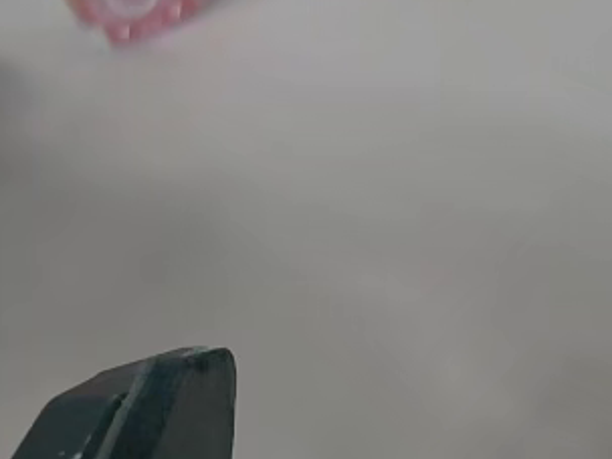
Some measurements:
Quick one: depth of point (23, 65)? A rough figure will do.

36 cm, roughly.

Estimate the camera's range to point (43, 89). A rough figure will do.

34 cm.

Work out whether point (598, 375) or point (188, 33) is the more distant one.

Point (188, 33) is farther.

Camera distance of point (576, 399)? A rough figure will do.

Its depth is about 14 cm.

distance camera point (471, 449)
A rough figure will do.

Its depth is about 14 cm.

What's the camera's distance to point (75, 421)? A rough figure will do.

Maybe 7 cm.

